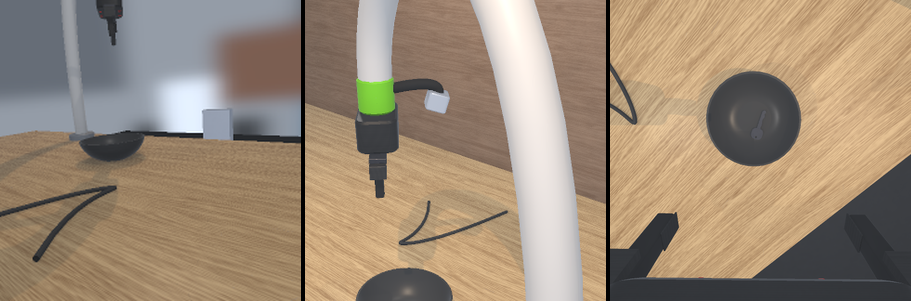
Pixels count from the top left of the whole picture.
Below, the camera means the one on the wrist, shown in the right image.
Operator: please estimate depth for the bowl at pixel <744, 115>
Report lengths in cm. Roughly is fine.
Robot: 34 cm.
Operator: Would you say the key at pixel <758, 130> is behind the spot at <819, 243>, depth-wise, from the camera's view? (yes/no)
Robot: No.
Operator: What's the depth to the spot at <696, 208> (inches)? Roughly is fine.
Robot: 16 in.
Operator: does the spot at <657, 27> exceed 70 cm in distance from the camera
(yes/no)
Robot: No.
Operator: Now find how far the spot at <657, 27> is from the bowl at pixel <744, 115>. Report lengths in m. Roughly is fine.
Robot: 0.19 m.
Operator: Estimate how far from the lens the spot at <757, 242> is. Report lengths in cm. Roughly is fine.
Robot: 43 cm.
